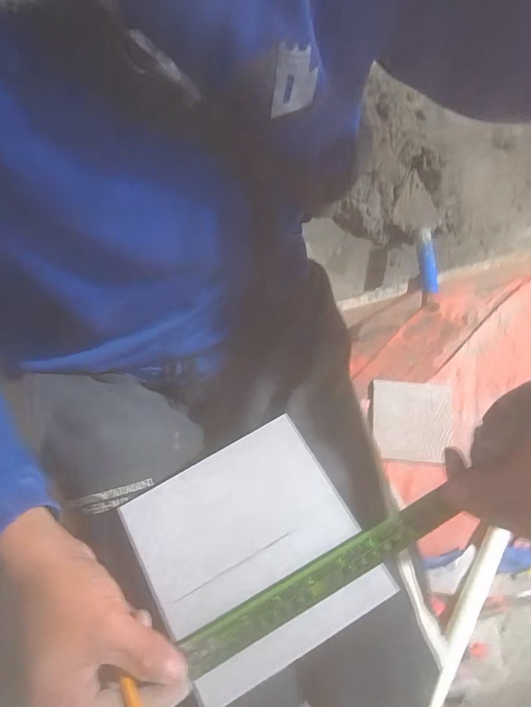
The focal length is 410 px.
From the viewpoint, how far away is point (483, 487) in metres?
0.281

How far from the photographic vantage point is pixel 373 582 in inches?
10.82

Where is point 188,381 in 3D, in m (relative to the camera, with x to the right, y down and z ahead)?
(-0.075, 0.029, 0.399)

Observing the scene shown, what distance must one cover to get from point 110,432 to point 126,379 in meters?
0.062

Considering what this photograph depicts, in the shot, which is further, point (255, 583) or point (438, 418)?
point (438, 418)

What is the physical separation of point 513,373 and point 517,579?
1.276 ft

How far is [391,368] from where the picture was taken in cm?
85.2

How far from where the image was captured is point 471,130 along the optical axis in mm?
981

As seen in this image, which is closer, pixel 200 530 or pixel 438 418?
pixel 200 530

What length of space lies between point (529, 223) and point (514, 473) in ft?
2.735

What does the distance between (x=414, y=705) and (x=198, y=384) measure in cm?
30.0

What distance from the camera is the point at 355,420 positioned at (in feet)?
1.212

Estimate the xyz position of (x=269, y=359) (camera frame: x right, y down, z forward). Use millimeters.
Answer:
(3, 8, 387)

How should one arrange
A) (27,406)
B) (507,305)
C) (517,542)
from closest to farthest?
(27,406) < (517,542) < (507,305)

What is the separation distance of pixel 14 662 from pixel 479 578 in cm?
76.7

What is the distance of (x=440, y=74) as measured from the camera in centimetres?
26.9

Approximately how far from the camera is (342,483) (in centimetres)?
31.3

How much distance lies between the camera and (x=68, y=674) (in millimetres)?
208

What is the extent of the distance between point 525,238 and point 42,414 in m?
0.979

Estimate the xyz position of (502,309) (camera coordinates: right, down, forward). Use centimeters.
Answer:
(49.8, -8.7, 90.8)

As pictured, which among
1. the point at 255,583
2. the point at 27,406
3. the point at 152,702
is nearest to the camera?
the point at 152,702

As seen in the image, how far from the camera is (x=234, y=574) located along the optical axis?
279 millimetres

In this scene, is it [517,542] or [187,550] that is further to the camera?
[517,542]
